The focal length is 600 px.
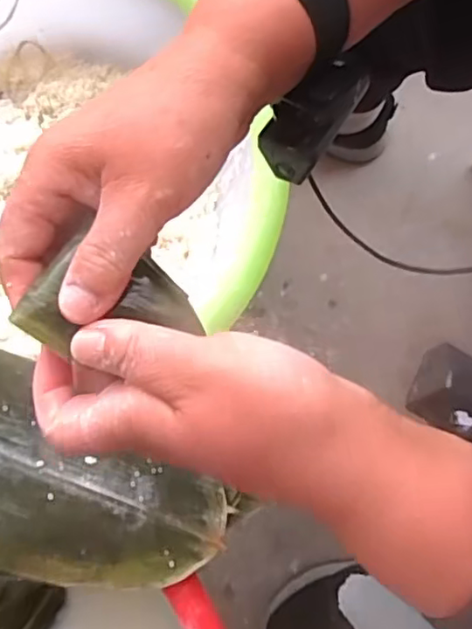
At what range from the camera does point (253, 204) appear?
0.400 metres

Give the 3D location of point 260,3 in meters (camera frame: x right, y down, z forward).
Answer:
(0.010, -0.129, 0.232)

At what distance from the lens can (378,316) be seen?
781mm

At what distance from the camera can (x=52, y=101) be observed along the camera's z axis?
501 mm

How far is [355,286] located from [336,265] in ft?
0.112

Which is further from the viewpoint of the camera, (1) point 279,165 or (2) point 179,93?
(1) point 279,165

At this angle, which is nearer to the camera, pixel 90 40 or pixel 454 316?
pixel 90 40

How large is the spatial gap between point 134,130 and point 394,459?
0.151m

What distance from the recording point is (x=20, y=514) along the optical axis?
384mm

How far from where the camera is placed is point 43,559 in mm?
384

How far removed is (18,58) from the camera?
0.499m

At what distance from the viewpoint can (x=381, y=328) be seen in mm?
786

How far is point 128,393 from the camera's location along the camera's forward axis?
23.5cm

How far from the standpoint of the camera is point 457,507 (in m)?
0.221

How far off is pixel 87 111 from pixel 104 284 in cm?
7.1

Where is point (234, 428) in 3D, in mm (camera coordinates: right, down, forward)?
(-1, 37, 217)

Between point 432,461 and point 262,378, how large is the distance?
0.221ft

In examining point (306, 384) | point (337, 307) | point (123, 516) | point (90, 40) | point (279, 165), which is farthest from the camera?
point (337, 307)

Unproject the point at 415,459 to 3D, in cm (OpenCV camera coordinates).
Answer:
(6.2, 4.8, 22.7)

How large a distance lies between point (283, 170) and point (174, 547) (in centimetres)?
23.3

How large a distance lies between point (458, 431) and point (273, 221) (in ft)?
0.609

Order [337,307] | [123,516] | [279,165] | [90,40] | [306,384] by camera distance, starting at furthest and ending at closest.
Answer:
[337,307], [90,40], [123,516], [279,165], [306,384]
